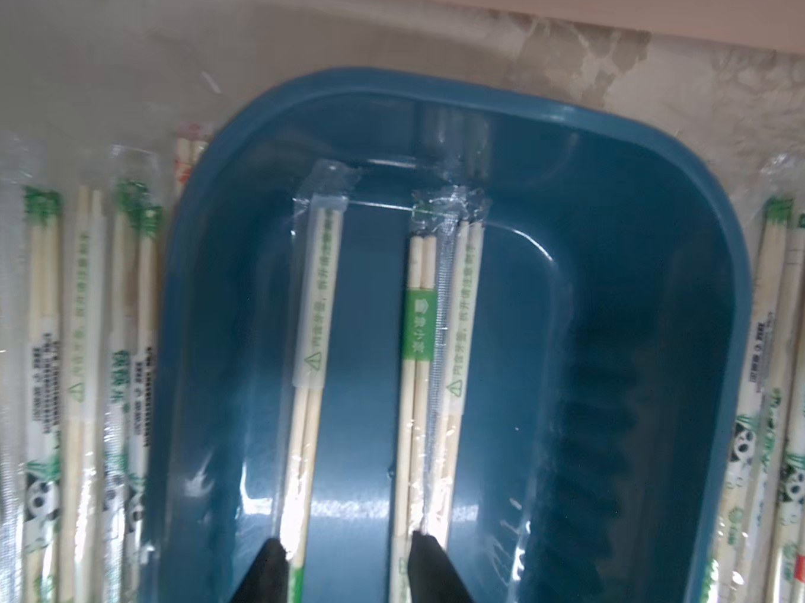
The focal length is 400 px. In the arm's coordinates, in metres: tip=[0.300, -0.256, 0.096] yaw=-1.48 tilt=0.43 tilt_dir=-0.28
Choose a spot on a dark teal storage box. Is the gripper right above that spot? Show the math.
Dark teal storage box: pixel (613, 307)
Where the gripper would land: (329, 457)
Error right in the image ≈ 0.106 m
Error up in the image ≈ 0.055 m
Image right, in the arm's axes = (cos(yaw), sin(yaw)) = (cos(-1.48), sin(-1.48)) = (0.091, -0.996)
Image up, in the arm's axes = (-sin(yaw), cos(yaw)) = (0.996, 0.091)
Move = error right * image right + error up * image up = 0.106 * (0.091, -0.996) + 0.055 * (0.996, 0.091) = (0.064, -0.101) m
Goal = tip + move = (0.300, -0.256) + (0.064, -0.101) = (0.364, -0.357) m
Distance to move = sqrt(0.064^2 + (-0.101)^2) = 0.120 m
Lined up (within 0.02 m)? 0.120 >= 0.02, so no
